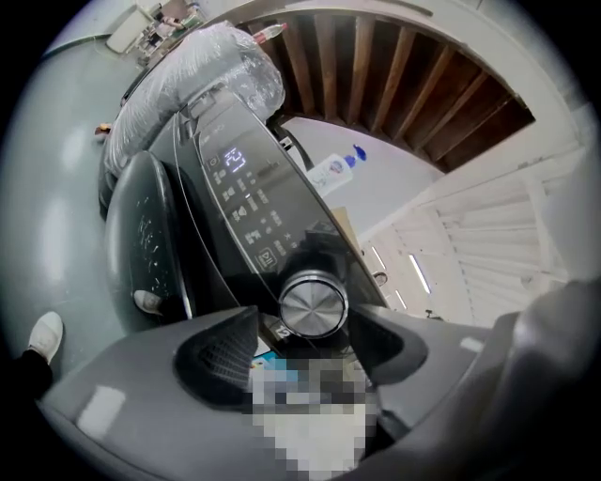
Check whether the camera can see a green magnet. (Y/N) N
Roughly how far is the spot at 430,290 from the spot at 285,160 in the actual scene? 4.61 meters
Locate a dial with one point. 313,305
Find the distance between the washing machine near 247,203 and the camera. 0.14 meters
